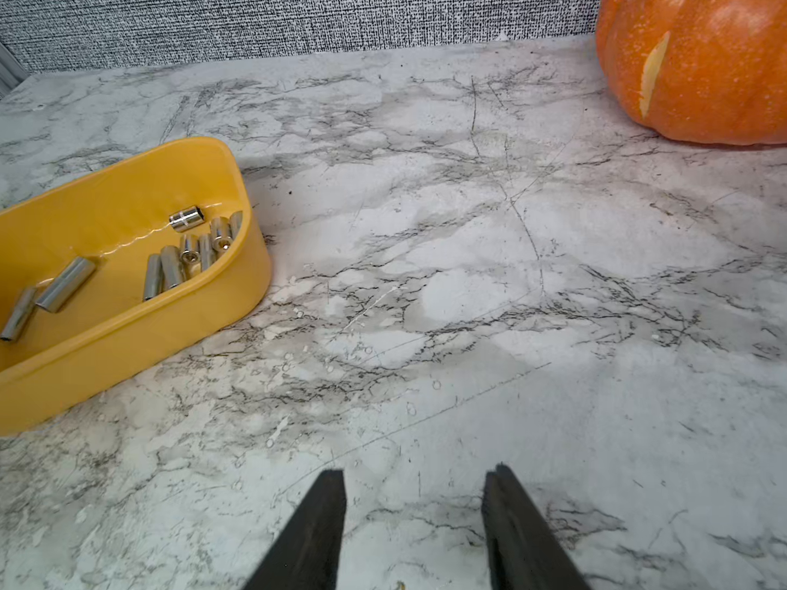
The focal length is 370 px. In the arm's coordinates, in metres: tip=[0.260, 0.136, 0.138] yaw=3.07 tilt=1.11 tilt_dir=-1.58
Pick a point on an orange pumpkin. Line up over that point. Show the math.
Orange pumpkin: at (745, 54)
Going straight down, the gripper lands at: (446, 535)
Error right in the image ≈ 0.211 m
Error up in the image ≈ 0.236 m
Image right, in the arm's axes = (cos(yaw), sin(yaw)) = (cos(3.07), sin(3.07)) = (-0.997, 0.072)
Image up, in the arm's axes = (-sin(yaw), cos(yaw)) = (-0.072, -0.997)
Move = error right × image right + error up × image up = 0.211 × (-0.997, 0.072) + 0.236 × (-0.072, -0.997) = (-0.227, -0.220) m
Target = tip + move = (0.260, 0.136) + (-0.227, -0.220) = (0.033, -0.084) m
Length of the move = √((-0.227)² + (-0.220)²) = 0.316 m
Lined up before the move (within 0.02 m)? 0.316 ≥ 0.02, so no
